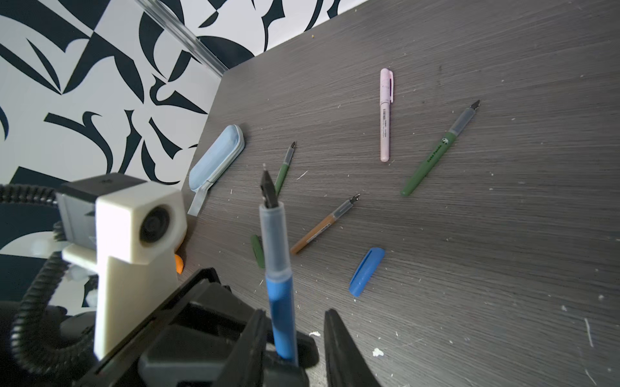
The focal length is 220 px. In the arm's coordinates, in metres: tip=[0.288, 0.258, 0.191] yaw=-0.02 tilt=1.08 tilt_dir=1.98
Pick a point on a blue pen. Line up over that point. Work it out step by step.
Blue pen: pixel (278, 273)
Where the gripper would land: (300, 319)
Gap right in the image ≈ 0.004 m
Gap up in the image ≈ 0.015 m
Image right, in the arm's axes = (cos(yaw), sin(yaw)) = (cos(-0.02), sin(-0.02)) = (1.000, -0.020)
Image up, in the arm's axes = (-sin(yaw), cos(yaw)) = (0.020, 1.000)
Move = gap right × image right + gap up × image up = 0.004 × (1.000, -0.020) + 0.015 × (0.020, 1.000) = (0.004, 0.015) m
New position = tip + move = (0.288, 0.258) + (0.004, 0.015) = (0.292, 0.273) m
Distance to move = √(0.004² + 0.015²) = 0.016 m
Lined up before the move (within 0.02 m)? 0.016 < 0.02, so yes
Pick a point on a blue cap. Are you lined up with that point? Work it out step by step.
Blue cap: pixel (371, 261)
Where the gripper would land: (300, 319)
Gap right in the image ≈ -0.024 m, ignoring height (the point only appears right of the landing spot because of the viewpoint)
Gap up in the image ≈ 0.052 m
Image right, in the arm's axes = (cos(yaw), sin(yaw)) = (cos(-0.02), sin(-0.02)) = (1.000, -0.020)
Image up, in the arm's axes = (-sin(yaw), cos(yaw)) = (0.020, 1.000)
Move = gap right × image right + gap up × image up = -0.024 × (1.000, -0.020) + 0.052 × (0.020, 1.000) = (-0.023, 0.052) m
New position = tip + move = (0.288, 0.258) + (-0.023, 0.052) = (0.265, 0.310) m
Distance to move = √((-0.023)² + 0.052²) = 0.057 m
Lined up (within 0.02 m)? 0.057 ≥ 0.02, so no
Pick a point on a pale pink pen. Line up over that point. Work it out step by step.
Pale pink pen: pixel (386, 89)
Where the gripper would land: (300, 319)
Gap right in the image ≈ 0.033 m
Gap up in the image ≈ 0.266 m
Image right, in the arm's axes = (cos(yaw), sin(yaw)) = (cos(-0.02), sin(-0.02)) = (1.000, -0.020)
Image up, in the arm's axes = (-sin(yaw), cos(yaw)) = (0.020, 1.000)
Move = gap right × image right + gap up × image up = 0.033 × (1.000, -0.020) + 0.266 × (0.020, 1.000) = (0.038, 0.265) m
New position = tip + move = (0.288, 0.258) + (0.038, 0.265) = (0.326, 0.523) m
Distance to move = √(0.038² + 0.265²) = 0.268 m
Lined up before the move (within 0.02 m)? 0.268 ≥ 0.02, so no
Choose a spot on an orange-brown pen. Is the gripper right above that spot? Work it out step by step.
Orange-brown pen: pixel (347, 204)
Where the gripper would land: (300, 319)
Gap right in the image ≈ -0.045 m, ignoring height (the point only appears right of the landing spot because of the viewpoint)
Gap up in the image ≈ 0.123 m
Image right, in the arm's axes = (cos(yaw), sin(yaw)) = (cos(-0.02), sin(-0.02)) = (1.000, -0.020)
Image up, in the arm's axes = (-sin(yaw), cos(yaw)) = (0.020, 1.000)
Move = gap right × image right + gap up × image up = -0.045 × (1.000, -0.020) + 0.123 × (0.020, 1.000) = (-0.043, 0.124) m
New position = tip + move = (0.288, 0.258) + (-0.043, 0.124) = (0.245, 0.382) m
Distance to move = √((-0.043)² + 0.124²) = 0.131 m
Lined up (within 0.02 m)? 0.131 ≥ 0.02, so no
